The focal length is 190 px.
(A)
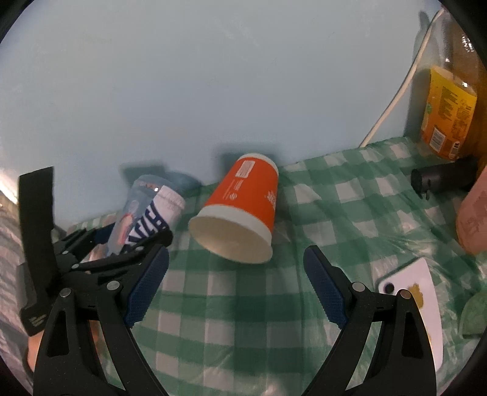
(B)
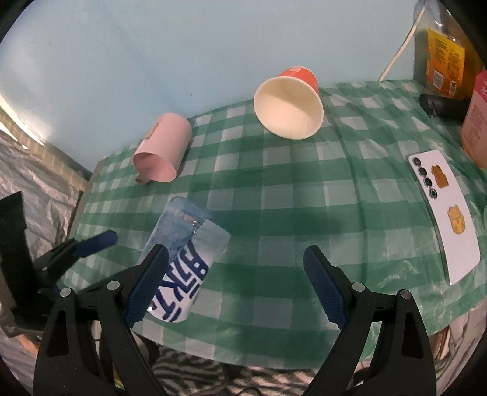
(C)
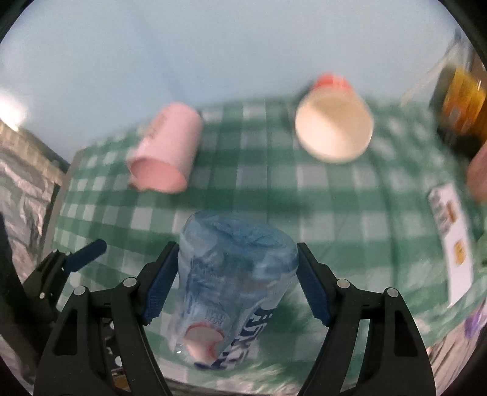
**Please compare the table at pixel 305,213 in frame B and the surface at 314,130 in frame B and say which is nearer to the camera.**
The table at pixel 305,213 in frame B

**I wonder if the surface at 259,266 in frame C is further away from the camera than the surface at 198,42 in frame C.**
No

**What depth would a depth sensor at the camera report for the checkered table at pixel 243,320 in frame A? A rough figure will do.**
17 centimetres

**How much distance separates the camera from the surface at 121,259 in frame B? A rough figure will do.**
24 centimetres

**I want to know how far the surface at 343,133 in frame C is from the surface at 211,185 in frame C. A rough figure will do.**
18 centimetres

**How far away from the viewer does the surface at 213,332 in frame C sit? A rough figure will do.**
7 centimetres

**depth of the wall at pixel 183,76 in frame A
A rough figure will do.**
17 centimetres

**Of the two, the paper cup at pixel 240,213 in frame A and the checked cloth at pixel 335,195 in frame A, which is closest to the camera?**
The paper cup

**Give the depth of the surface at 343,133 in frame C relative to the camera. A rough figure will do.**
20 centimetres

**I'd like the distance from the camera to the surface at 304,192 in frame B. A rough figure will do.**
19 centimetres

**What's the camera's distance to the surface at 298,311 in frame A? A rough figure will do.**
15 centimetres

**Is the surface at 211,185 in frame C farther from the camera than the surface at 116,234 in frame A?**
Yes

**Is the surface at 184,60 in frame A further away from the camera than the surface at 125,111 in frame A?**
No

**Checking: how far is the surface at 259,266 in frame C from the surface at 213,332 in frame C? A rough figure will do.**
4 centimetres

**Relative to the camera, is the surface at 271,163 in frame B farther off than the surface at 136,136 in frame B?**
No

